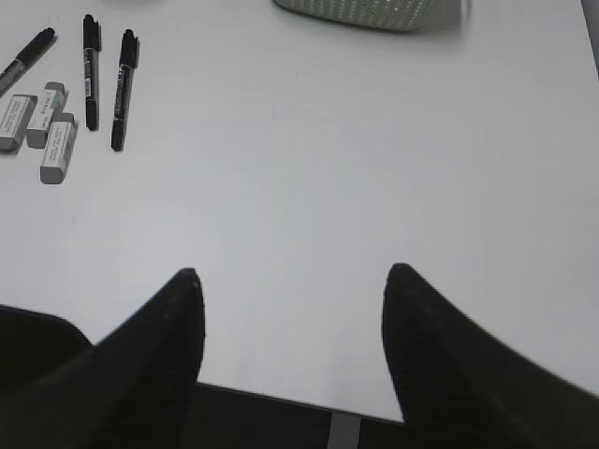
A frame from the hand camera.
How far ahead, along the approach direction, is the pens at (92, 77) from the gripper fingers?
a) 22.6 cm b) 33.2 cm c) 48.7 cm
b
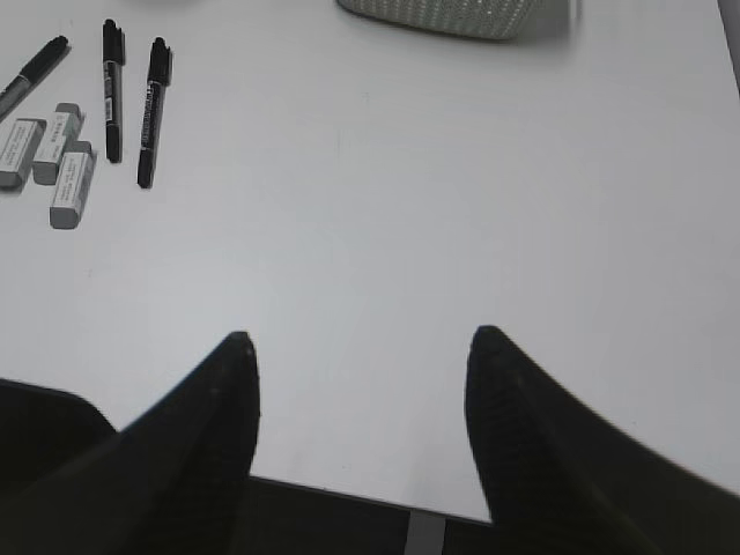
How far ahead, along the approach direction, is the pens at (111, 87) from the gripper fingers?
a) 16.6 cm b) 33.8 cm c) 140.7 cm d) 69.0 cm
b
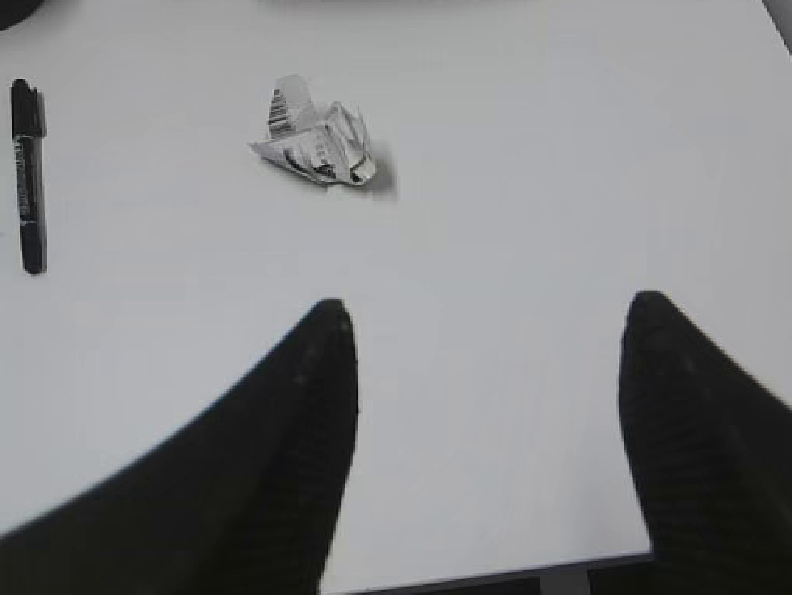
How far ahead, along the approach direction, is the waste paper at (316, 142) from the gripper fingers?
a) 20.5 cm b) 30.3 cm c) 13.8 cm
b
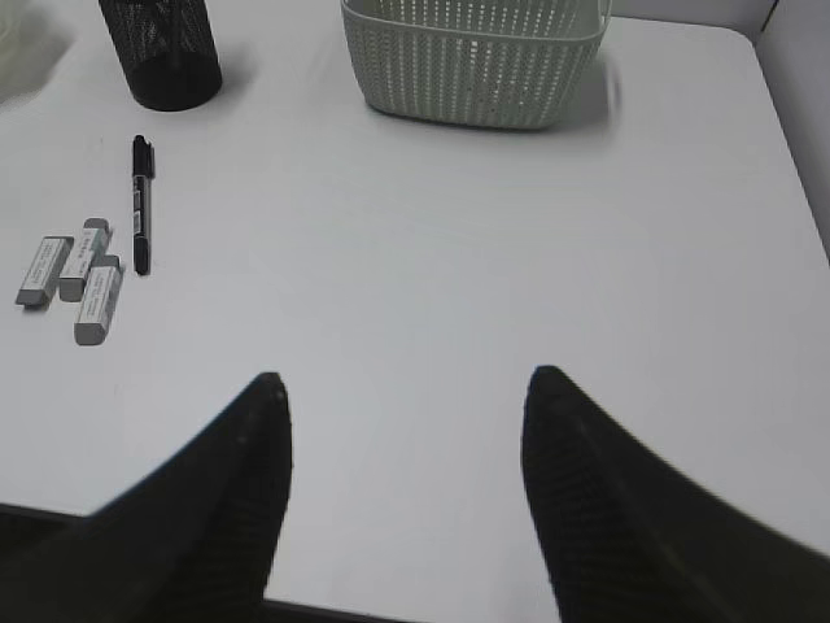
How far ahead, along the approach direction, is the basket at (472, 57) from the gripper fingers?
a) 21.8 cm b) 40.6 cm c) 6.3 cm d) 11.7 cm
b
